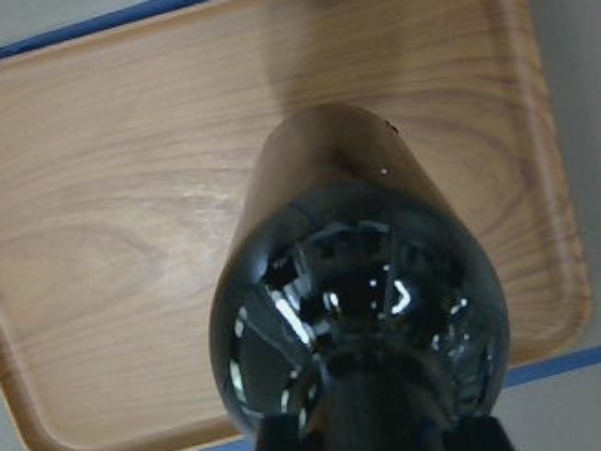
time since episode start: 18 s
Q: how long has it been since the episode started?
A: it's been 18 seconds since the episode started.
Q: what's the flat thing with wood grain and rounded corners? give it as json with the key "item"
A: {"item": "tray"}
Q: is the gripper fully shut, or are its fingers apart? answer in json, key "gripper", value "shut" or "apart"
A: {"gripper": "apart"}
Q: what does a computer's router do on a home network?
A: passes data between devices and the internet
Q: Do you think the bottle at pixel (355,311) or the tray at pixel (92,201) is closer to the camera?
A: The bottle.
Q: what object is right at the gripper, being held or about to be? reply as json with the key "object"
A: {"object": "dark glossy bottle"}
